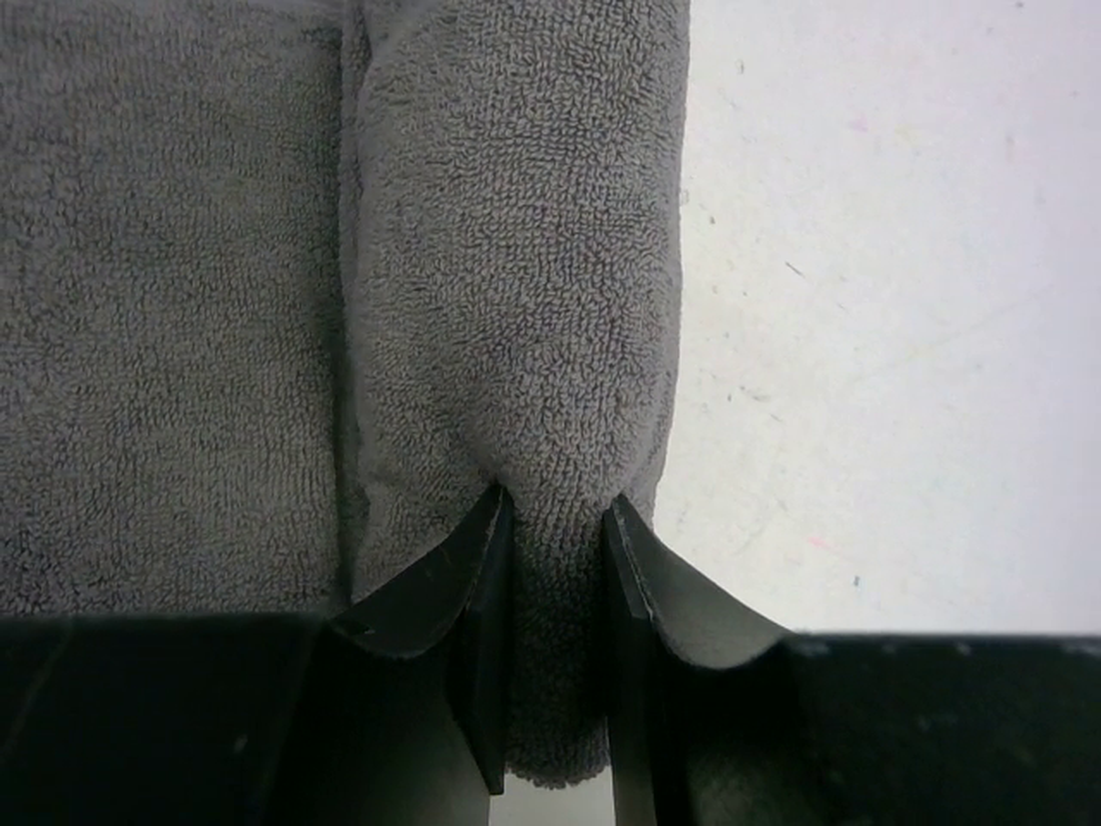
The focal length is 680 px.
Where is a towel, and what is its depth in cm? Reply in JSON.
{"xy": [510, 172], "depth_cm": 13.4}
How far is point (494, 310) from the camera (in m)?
0.13
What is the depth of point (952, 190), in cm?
34.8
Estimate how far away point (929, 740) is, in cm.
3.0
